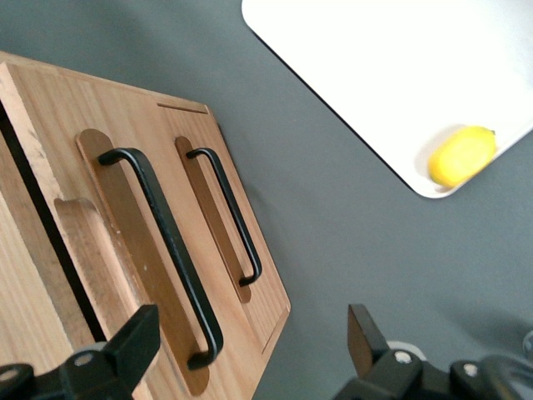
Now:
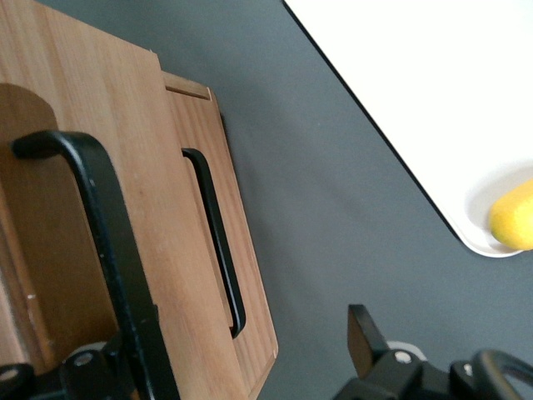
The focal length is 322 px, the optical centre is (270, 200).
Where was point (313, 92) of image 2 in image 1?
[286, 97]
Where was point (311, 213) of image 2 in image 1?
[300, 190]
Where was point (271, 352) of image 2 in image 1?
[285, 305]
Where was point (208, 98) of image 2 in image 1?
[207, 113]
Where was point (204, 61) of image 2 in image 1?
[199, 85]
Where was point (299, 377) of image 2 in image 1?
[311, 325]
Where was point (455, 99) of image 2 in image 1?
[390, 86]
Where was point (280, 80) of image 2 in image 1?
[260, 91]
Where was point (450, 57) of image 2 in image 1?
[381, 57]
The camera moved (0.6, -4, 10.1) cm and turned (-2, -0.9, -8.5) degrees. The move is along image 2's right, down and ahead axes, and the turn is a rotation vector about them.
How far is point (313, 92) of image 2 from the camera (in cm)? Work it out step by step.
Same point in image 1: (286, 97)
Lens distortion: small
Without the rotation = (286, 97) rotated by (2, 0.9, 8.5) degrees = (307, 88)
Shift in x = 307 - 313 = -6 px, too small to triangulate
Depth by eye ~ 34.6 cm
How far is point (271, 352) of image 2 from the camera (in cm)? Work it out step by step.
Same point in image 1: (285, 305)
Lens distortion: small
Without the rotation = (285, 305) rotated by (2, 0.9, 8.5) degrees = (275, 294)
Shift in y = 294 - 352 = -58 px
Pixels from centre = 294 - 200 = 94 px
Depth = (focal length * move down - pixels from centre * move ahead) / shift = (322 * (-4) - 94 * 10.1) / (-58) = (-1288 - 949.4) / (-58) = -2237.4 / (-58) = 38.6 cm
